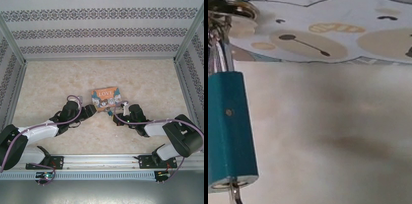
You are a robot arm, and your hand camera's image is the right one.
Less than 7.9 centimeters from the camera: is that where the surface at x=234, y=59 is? nope
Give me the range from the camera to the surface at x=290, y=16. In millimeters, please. 93 millimeters, roughly.
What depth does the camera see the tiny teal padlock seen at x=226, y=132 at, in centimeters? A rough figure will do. About 8 centimeters.
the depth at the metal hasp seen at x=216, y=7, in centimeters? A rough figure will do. The depth is 9 centimeters.
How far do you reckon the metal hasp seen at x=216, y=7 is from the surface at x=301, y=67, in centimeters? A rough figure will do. It's about 5 centimeters.
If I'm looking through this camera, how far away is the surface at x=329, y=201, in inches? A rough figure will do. 5 inches.
